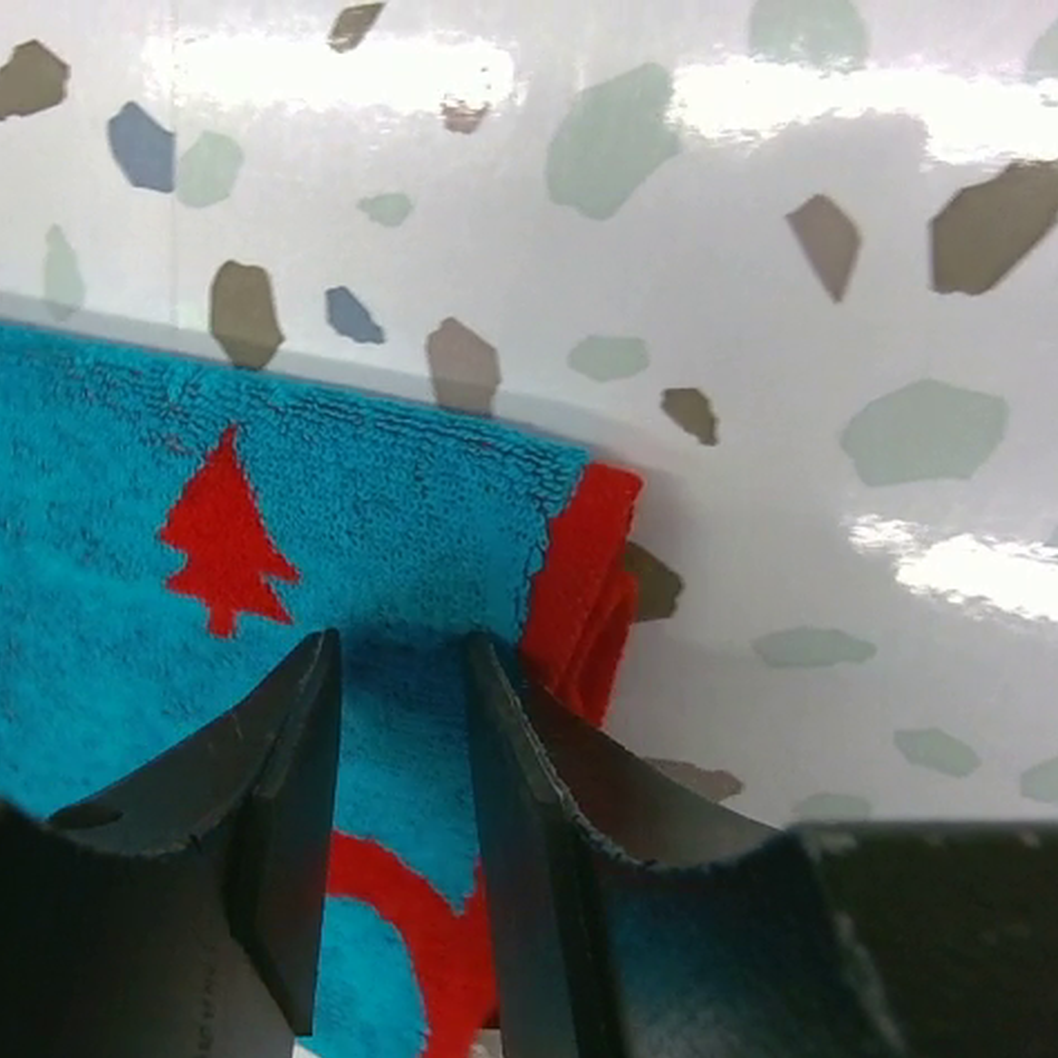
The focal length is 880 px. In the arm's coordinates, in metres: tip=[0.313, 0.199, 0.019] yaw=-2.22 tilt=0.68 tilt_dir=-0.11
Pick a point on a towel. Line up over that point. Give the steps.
Towel: pixel (7, 552)
Spot straight below the gripper: (402, 654)
Error right in the image ≈ -0.086 m
Error up in the image ≈ 0.009 m
Image right, in the arm's axes = (cos(yaw), sin(yaw)) = (cos(-2.22), sin(-2.22)) = (-0.605, -0.797)
Image up, in the arm's axes = (-sin(yaw), cos(yaw)) = (0.797, -0.605)
Move = error right * image right + error up * image up = -0.086 * (-0.605, -0.797) + 0.009 * (0.797, -0.605) = (0.059, 0.063) m
Goal = tip + move = (0.313, 0.199) + (0.059, 0.063) = (0.372, 0.262) m
Length of the move = sqrt(0.059^2 + 0.063^2) = 0.086 m
Lined up already (within 0.02 m)? 0.086 >= 0.02, so no
